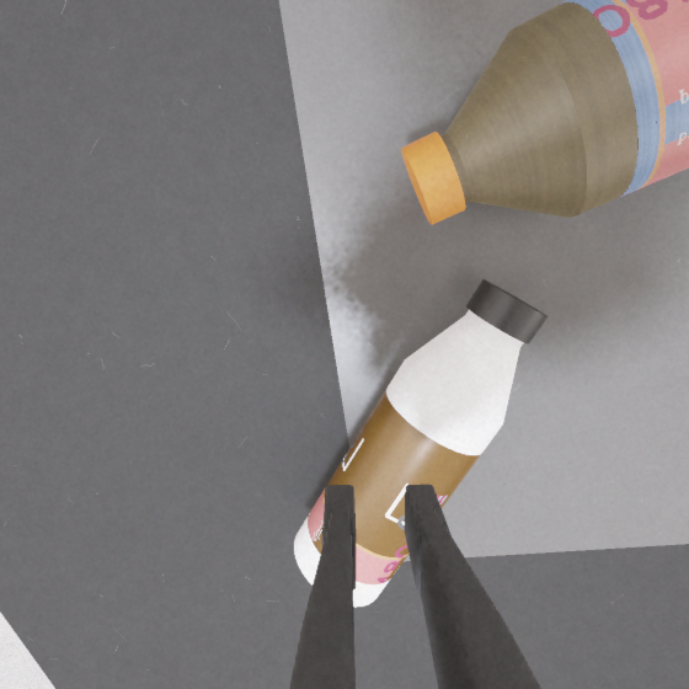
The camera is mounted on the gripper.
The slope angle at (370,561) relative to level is 10°.
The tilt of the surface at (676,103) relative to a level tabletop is 16°.
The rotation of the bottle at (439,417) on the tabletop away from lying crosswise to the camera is 62°.
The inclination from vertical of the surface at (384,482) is 66°.
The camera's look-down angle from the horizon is 73°.
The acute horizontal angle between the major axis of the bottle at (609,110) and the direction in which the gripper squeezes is 24°.
